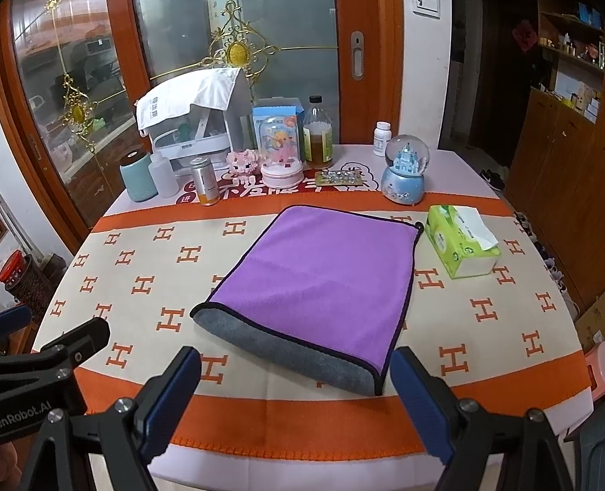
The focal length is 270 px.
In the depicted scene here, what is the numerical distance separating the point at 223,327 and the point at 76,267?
1.604ft

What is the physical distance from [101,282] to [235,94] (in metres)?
0.579

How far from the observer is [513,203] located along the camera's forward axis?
5.829 ft

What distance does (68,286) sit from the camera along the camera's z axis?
461mm

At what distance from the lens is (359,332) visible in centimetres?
35.8

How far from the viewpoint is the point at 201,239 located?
0.531 meters

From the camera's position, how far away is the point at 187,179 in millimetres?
742

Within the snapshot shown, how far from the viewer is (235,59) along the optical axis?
2.167 feet

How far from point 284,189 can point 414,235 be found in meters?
0.323

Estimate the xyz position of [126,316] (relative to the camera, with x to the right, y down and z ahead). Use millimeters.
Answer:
(-321, 120, 399)

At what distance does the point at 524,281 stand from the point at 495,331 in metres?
0.164

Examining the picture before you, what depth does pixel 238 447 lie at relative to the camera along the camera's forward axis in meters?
0.251

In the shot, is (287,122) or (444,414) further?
(287,122)

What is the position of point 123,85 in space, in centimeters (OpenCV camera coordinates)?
(-64.3, -61.5, 69.2)

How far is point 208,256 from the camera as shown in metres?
0.492

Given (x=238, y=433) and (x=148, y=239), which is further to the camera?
(x=148, y=239)

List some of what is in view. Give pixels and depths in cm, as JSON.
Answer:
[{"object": "snow globe", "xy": [404, 171], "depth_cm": 54.2}, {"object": "teal canister", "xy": [139, 176], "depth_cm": 63.0}, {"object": "white appliance", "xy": [194, 119], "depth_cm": 64.1}, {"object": "green tissue pack", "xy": [461, 246], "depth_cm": 39.5}]

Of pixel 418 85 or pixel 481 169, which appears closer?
pixel 418 85
